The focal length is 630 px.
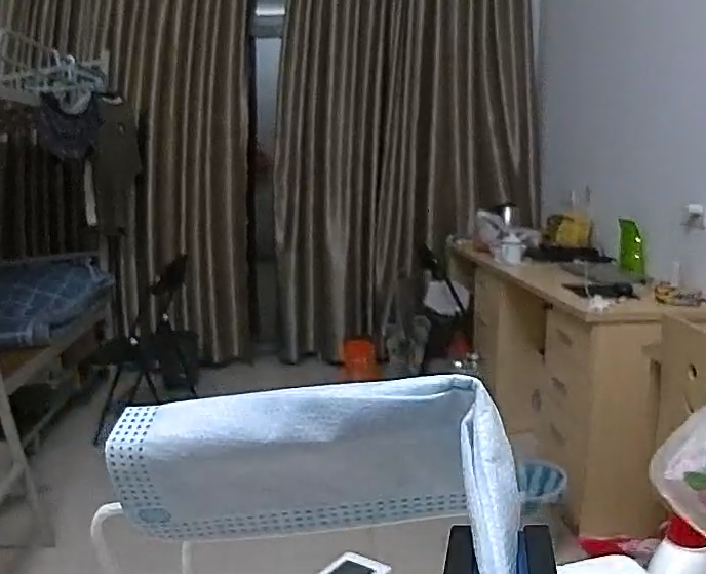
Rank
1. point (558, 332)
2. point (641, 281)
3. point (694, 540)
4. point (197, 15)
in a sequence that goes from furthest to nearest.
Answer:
point (197, 15) > point (641, 281) > point (558, 332) > point (694, 540)

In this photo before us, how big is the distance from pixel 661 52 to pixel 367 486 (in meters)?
2.406

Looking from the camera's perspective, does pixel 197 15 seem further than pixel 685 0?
Yes

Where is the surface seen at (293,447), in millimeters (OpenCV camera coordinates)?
(-14, 34, 135)

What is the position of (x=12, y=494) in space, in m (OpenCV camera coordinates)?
(-1.284, 0.677, 1.993)

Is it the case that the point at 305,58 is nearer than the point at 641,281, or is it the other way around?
the point at 641,281

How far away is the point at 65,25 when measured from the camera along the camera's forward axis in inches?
123.43

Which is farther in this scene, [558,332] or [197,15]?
[197,15]

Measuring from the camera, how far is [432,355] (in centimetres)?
297.2

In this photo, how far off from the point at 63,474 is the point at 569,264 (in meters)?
2.139

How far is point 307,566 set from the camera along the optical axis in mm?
1619

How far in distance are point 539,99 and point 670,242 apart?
5.182 feet

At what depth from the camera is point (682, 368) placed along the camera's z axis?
40.69 inches

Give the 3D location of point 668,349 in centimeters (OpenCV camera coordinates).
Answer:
(59.6, 11.0, 109.3)

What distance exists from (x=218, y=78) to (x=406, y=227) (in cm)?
132.5

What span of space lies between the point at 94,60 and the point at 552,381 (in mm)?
2907

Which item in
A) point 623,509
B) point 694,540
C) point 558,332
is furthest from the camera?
point 558,332

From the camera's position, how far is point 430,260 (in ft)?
9.497

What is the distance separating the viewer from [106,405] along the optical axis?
2.685 m

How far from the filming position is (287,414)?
135mm

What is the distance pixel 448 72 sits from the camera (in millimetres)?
3298

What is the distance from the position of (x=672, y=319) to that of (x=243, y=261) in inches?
103.73

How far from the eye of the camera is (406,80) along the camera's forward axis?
10.789 feet
